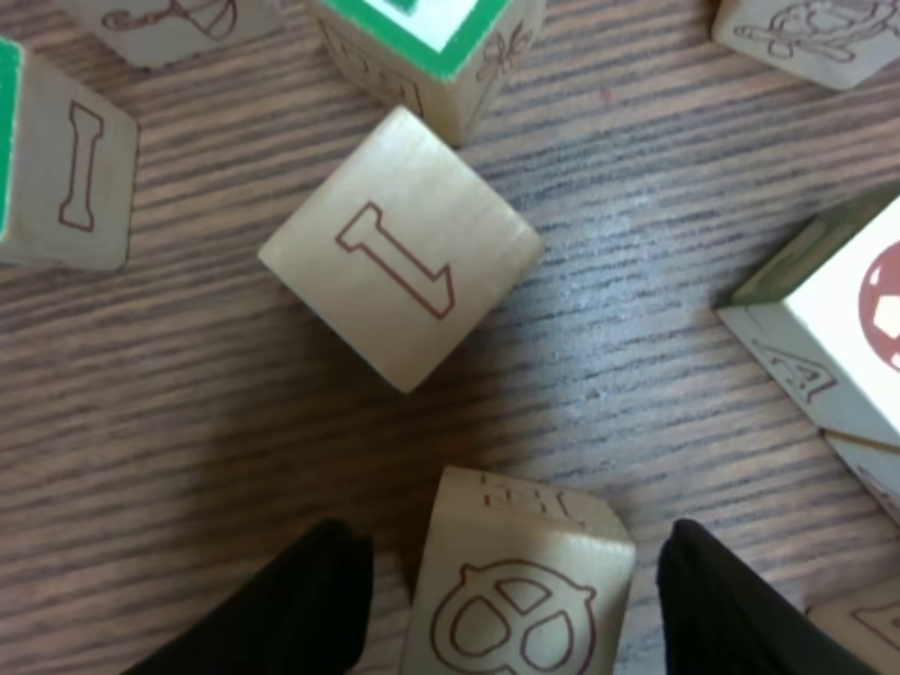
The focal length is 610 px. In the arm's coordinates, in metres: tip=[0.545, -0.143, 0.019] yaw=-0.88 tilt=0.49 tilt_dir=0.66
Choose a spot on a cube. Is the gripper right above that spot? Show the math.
Cube: pixel (527, 555)
Going straight down, the gripper lands at: (489, 554)
Error right in the picture ≈ 0.005 m
Error up in the picture ≈ 0.005 m
Picture right, in the arm's axes = (cos(yaw), sin(yaw)) = (cos(-0.88), sin(-0.88)) = (0.637, -0.771)
Picture up, in the arm's axes = (-sin(yaw), cos(yaw)) = (0.771, 0.637)
Move = error right × picture right + error up × picture up = 0.005 × (0.637, -0.771) + 0.005 × (0.771, 0.637) = (0.007, -0.001) m
Goal = tip + move = (0.545, -0.143) + (0.007, -0.001) = (0.552, -0.144) m
Length of the move = √(0.007² + (-0.001)²) = 0.007 m
Lined up (within 0.02 m)? 0.007 < 0.02, so yes
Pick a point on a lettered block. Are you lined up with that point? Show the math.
Lettered block: pixel (891, 315)
Going straight down, the gripper lands at: (489, 554)
Error right in the picture ≈ 0.058 m
Error up in the picture ≈ 0.037 m
Picture right, in the arm's axes = (cos(yaw), sin(yaw)) = (cos(-0.88), sin(-0.88)) = (0.637, -0.771)
Picture up, in the arm's axes = (-sin(yaw), cos(yaw)) = (0.771, 0.637)
Move = error right × picture right + error up × picture up = 0.058 × (0.637, -0.771) + 0.037 × (0.771, 0.637) = (0.065, -0.021) m
Goal = tip + move = (0.545, -0.143) + (0.065, -0.021) = (0.610, -0.164) m
Length of the move = √(0.065² + (-0.021)²) = 0.068 m
Lined up (within 0.02 m)? 0.068 ≥ 0.02, so no
